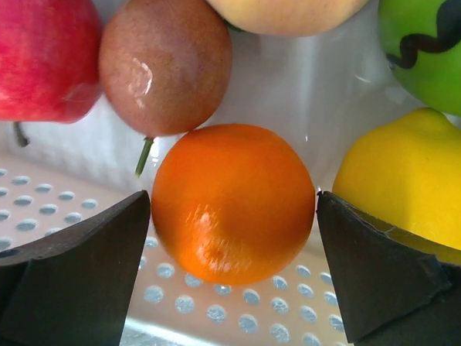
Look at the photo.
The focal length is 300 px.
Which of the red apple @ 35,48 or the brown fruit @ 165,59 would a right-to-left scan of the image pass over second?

The red apple.

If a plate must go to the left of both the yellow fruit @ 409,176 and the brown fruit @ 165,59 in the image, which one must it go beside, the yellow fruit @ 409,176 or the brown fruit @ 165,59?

The brown fruit.

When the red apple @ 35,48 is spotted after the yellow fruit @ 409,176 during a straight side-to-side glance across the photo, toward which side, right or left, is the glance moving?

Left.

